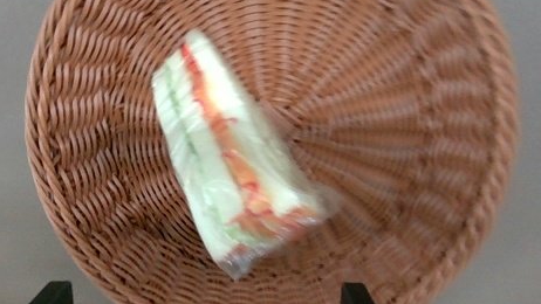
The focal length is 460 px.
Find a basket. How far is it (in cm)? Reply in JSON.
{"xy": [347, 15], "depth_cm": 29.5}
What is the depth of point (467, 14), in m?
0.256
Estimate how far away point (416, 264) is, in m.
0.291
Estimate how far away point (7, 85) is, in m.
0.326
